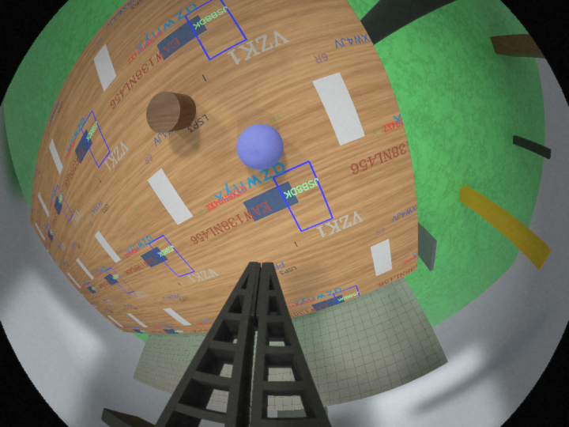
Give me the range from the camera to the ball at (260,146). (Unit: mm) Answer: 144 mm
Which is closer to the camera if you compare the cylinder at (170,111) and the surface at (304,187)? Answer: The cylinder at (170,111)
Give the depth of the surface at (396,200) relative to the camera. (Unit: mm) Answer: 216 mm
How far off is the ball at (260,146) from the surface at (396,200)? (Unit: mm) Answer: 183 mm
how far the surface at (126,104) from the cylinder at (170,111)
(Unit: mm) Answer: 101 mm
